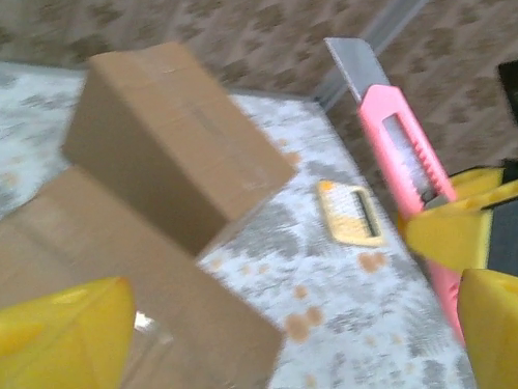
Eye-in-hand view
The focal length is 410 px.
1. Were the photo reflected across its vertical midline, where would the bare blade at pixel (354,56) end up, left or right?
left
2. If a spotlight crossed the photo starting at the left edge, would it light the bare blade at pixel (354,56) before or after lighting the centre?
after
